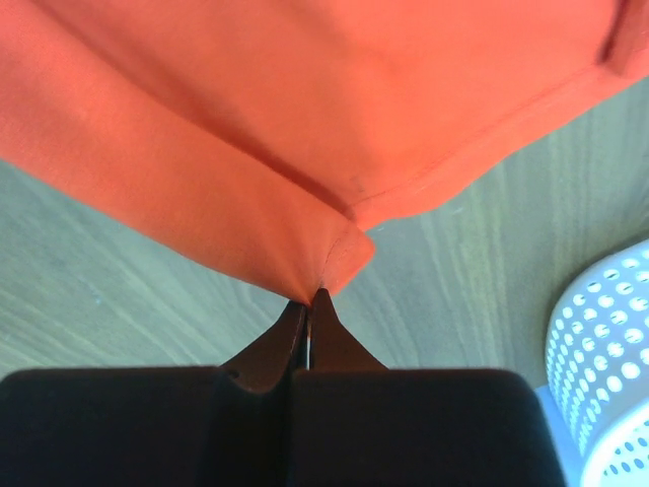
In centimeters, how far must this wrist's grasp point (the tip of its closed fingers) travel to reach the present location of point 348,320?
9.2

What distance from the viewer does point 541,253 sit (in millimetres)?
233

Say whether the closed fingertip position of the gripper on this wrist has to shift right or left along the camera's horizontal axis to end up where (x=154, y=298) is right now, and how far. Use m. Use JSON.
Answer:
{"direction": "left", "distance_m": 0.079}

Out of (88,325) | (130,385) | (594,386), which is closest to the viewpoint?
(130,385)

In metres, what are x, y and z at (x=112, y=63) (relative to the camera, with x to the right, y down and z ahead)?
(-0.068, -0.058, 0.126)

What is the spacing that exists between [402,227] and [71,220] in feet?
0.475

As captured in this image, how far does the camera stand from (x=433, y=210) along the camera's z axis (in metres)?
0.195

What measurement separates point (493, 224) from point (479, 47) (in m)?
0.094

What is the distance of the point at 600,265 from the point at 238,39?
0.234 meters

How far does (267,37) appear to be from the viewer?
0.428 feet

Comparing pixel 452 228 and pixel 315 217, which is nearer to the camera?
pixel 315 217

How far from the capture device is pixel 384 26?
0.135m

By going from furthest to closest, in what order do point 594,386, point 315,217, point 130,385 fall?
point 594,386
point 315,217
point 130,385

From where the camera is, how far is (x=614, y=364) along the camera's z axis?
0.684 feet

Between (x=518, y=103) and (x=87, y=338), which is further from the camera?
(x=87, y=338)

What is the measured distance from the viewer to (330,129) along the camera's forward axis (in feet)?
0.511

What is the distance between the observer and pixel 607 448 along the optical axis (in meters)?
0.205

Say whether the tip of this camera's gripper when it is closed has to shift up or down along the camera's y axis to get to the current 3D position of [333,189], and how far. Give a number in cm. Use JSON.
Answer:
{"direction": "up", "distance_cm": 4.4}

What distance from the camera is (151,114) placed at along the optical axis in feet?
0.437

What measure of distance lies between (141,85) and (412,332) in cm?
20.3

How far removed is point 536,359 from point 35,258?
1.110ft

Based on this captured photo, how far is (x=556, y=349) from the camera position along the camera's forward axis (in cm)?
26.1

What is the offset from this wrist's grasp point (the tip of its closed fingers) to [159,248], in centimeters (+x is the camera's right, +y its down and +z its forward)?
(-6.8, -1.9, 2.7)

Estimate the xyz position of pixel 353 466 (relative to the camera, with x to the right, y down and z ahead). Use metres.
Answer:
(0.002, 0.016, 0.029)

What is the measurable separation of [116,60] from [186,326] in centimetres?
13.2

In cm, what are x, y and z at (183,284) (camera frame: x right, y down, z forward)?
(-6.9, 1.8, 19.2)

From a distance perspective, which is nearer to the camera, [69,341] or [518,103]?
[518,103]
